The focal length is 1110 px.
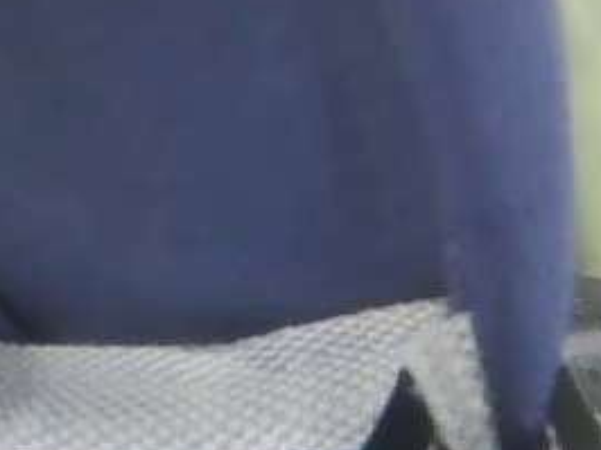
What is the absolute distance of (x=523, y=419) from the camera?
0.099 m

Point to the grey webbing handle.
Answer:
(129,396)

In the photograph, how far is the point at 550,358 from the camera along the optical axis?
0.098 metres

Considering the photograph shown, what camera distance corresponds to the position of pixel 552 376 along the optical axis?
0.098 m

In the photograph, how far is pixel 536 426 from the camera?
3.87 inches
